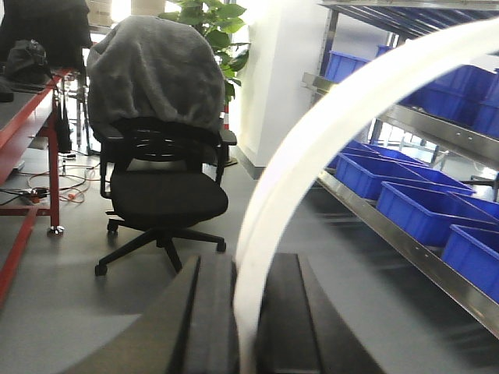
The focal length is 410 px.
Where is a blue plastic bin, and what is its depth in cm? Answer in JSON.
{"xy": [472, 248], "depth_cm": 151.9}
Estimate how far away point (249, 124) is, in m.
3.041
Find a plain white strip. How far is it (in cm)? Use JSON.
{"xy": [404, 69], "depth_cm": 8.4}
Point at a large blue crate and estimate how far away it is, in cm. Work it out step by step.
Location: (361, 173)
Endpoints: (336, 173), (409, 183)
Apparent span = √((409 - 336)² + (183 - 173)²) = 74 px
True span ≈ 38.9 cm
Distance from the camera = focal length × true span / apparent span = 410 × 38.9 / 74 = 215.5 cm
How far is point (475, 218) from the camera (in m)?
1.911
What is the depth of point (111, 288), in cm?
170.8
